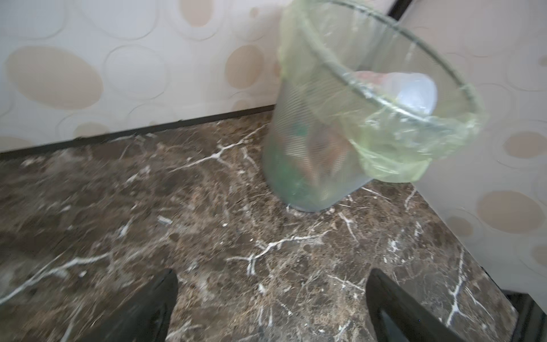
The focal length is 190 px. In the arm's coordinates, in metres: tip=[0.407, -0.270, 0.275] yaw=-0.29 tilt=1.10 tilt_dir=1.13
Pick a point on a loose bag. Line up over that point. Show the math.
Loose bag: at (393, 154)
Where the gripper would land: (223, 305)
Error right in the picture ≈ 0.157 m
Error up in the picture ≈ 0.129 m
Picture right, in the arm's axes = (cos(yaw), sin(yaw)) = (cos(-0.29), sin(-0.29)) = (0.958, -0.286)
Picture up, in the arm's axes = (-sin(yaw), cos(yaw)) = (0.286, 0.958)
Move = error right * picture right + error up * picture up = 0.157 * (0.958, -0.286) + 0.129 * (0.286, 0.958) = (0.187, 0.079) m
New position = tip + move = (0.407, -0.270) + (0.187, 0.079) = (0.594, -0.191) m
Length of the move = sqrt(0.187^2 + 0.079^2) = 0.203 m
Already lined up (within 0.02 m)? 0.203 >= 0.02, so no
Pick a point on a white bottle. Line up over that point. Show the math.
White bottle: at (414, 92)
Where the gripper would land: (223, 305)
Error right in the picture ≈ 0.135 m
Error up in the picture ≈ 0.149 m
Picture right, in the arm's axes = (cos(yaw), sin(yaw)) = (cos(-0.29), sin(-0.29)) = (0.958, -0.286)
Picture up, in the arm's axes = (-sin(yaw), cos(yaw)) = (0.286, 0.958)
Move = error right * picture right + error up * picture up = 0.135 * (0.958, -0.286) + 0.149 * (0.286, 0.958) = (0.172, 0.104) m
New position = tip + move = (0.407, -0.270) + (0.172, 0.104) = (0.579, -0.166) m
Length of the move = sqrt(0.172^2 + 0.104^2) = 0.201 m
Already lined up (within 0.02 m)? 0.201 >= 0.02, so no
